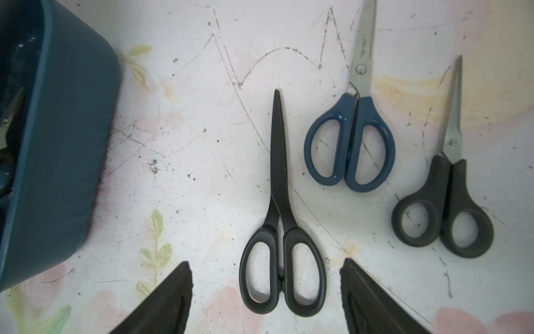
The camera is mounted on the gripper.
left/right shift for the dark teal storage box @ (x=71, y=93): 0.156 m to the left
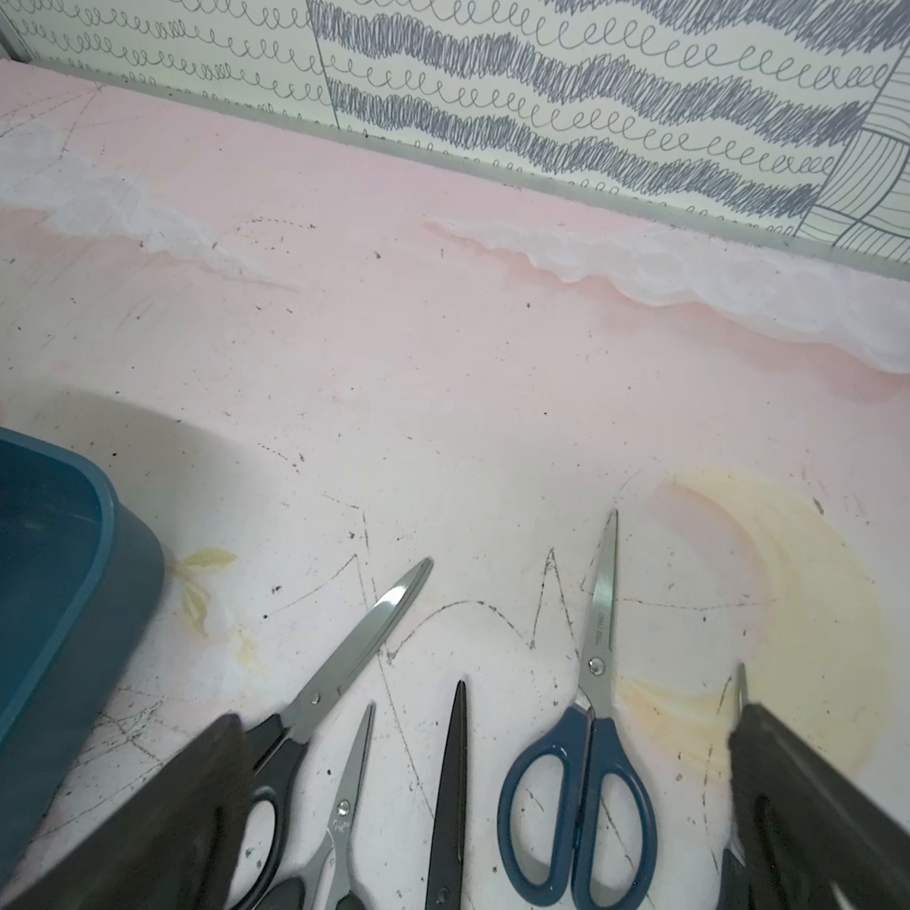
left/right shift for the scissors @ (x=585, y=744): 0.045 m to the right
